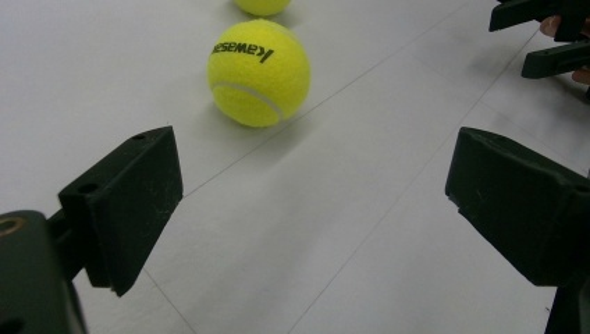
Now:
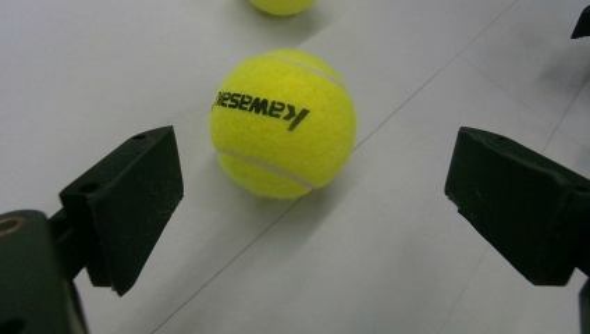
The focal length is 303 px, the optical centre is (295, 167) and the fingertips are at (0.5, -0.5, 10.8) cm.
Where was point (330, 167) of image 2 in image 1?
[290, 93]
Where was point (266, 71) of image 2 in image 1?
[245, 28]
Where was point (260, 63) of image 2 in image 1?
[242, 24]
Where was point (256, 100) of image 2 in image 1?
[239, 44]
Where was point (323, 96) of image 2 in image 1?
[283, 43]
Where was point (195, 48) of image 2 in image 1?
[194, 37]
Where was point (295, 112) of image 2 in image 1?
[264, 51]
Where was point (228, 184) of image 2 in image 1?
[220, 123]
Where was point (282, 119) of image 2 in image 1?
[256, 55]
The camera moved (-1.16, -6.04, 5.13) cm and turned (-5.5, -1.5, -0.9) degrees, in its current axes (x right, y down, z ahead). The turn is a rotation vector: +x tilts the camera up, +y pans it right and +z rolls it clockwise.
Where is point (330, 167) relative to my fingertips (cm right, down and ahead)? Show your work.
Match in image 1: (290, 93)
Lens distortion: small
Corrected for the turn = (290, 93) rotated by (5.5, 1.5, 0.9) degrees = (299, 61)
Disparity in y = 61 - 167 = -106 px
Pixels from centre = 61 - 167 = -106 px
Depth = (focal length * move down - pixels from centre * move ahead) / disparity = (303 * (-6.04) - (-106) * 5.13) / (-106) = (-1830.12 - (-543.78)) / (-106) = -1286.34 / (-106) = 12.1 cm
Right of the camera = (x - centre x) * depth / focal length = (330 - 295) * 12.1 / 303 = 1.4 cm
Down from the camera = (y - centre y) * depth / focal length = (167 - 167) * 12.1 / 303 = 0.0 cm
From the fingertips = (right, down, depth) - fingertips = (1.4, 0.0, 12.1) - (0.5, -0.5, 10.8) = (0.9, 0.5, 1.3) cm
Between the fingers? maybe
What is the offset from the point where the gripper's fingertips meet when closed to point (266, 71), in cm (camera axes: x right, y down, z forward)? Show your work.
Match in image 1: (245, 28)
Lens distortion: small
Corrected for the turn = (245, 28) rotated by (5.5, 1.5, 0.9) degrees = (253, -9)
Disparity in y = -9 - 71 = -80 px
Pixels from centre = -9 - 167 = -176 px
Depth = (focal length * move down - pixels from centre * move ahead) / disparity = (303 * (-6.04) - (-176) * 5.13) / (-80) = (-1830.12 - (-902.88)) / (-80) = -927.24 / (-80) = 11.6 cm
Right of the camera = (x - centre x) * depth / focal length = (266 - 295) * 11.6 / 303 = -1.1 cm
Down from the camera = (y - centre y) * depth / focal length = (71 - 167) * 11.6 / 303 = -3.7 cm
From the fingertips = (right, down, depth) - fingertips = (-1.1, -3.7, 11.6) - (0.5, -0.5, 10.8) = (-1.6, -3.2, 0.8) cm
Between the fingers? no
